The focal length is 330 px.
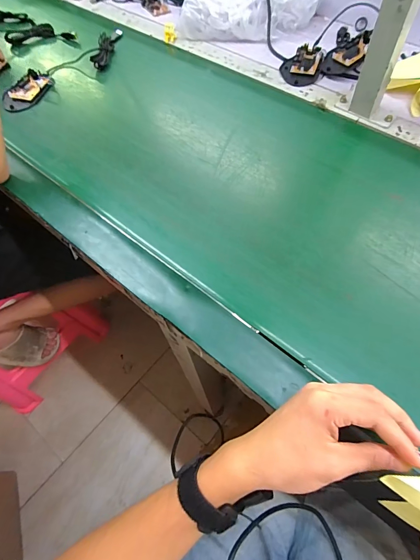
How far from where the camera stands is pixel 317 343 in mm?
354

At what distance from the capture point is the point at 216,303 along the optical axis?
0.383 metres

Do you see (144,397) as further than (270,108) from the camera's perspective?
Yes

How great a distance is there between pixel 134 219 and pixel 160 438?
798mm

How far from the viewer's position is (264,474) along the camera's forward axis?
259 mm

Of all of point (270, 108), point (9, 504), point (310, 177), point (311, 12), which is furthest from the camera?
point (9, 504)

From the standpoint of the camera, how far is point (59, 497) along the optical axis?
3.112 ft

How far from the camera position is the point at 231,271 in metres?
0.404

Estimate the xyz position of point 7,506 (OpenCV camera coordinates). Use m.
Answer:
(-0.541, 0.605, 0.903)

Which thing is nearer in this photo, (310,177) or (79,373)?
(310,177)

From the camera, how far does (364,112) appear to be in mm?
524

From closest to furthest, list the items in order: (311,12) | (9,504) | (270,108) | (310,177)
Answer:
1. (310,177)
2. (270,108)
3. (311,12)
4. (9,504)

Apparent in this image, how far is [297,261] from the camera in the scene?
40.2cm

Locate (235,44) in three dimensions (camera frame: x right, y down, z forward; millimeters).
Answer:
(53, -484, 670)

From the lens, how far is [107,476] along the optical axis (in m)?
0.970

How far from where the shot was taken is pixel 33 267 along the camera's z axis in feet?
2.418

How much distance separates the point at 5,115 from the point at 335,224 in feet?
1.941

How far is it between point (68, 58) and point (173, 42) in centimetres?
21.8

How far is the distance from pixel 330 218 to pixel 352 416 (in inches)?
10.59

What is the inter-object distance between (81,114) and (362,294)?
0.545 meters

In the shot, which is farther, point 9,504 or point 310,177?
point 9,504

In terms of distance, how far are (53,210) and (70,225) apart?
41 mm

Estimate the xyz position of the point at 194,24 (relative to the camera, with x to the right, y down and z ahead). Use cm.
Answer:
(-3.0, -51.4, 65.9)
